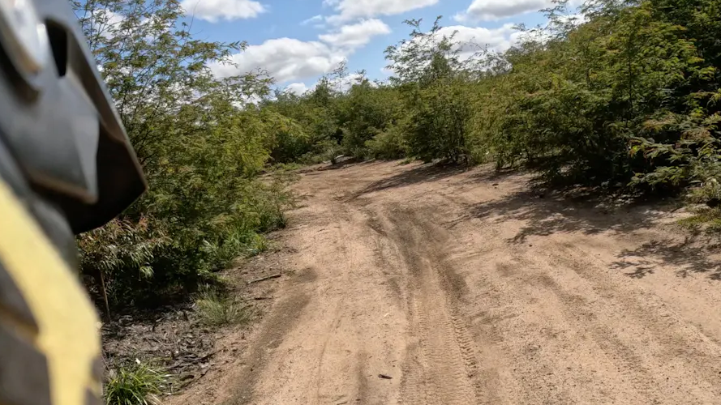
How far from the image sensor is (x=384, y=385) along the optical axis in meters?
5.18

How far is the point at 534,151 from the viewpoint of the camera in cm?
1100

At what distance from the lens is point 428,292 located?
23.2 ft

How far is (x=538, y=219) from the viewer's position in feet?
29.9

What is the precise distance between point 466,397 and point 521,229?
4207 millimetres

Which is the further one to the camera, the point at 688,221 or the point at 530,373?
the point at 688,221

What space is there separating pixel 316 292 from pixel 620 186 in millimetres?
4751

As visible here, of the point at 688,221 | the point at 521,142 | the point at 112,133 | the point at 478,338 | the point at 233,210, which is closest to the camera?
the point at 112,133

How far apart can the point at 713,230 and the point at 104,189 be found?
7.26 meters

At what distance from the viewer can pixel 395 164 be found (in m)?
22.3

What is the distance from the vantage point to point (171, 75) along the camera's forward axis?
7.56m

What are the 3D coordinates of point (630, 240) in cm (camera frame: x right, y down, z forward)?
(287, 41, 738)

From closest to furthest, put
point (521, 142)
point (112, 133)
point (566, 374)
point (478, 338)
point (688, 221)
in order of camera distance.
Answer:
point (112, 133)
point (566, 374)
point (478, 338)
point (688, 221)
point (521, 142)

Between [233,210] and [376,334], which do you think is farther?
[233,210]

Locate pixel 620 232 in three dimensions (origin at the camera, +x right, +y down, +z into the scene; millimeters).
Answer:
(2894, 351, 7733)

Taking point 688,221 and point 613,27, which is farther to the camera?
point 613,27

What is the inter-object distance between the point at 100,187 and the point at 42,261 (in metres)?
0.21

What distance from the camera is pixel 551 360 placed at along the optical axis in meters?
5.08

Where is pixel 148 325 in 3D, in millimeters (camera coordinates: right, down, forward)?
(-2368, 1367, 7342)

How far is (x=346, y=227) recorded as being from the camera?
1120cm

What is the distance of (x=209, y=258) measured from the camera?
28.7ft

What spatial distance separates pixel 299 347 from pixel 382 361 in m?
0.94

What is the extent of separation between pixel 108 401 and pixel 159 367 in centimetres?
75
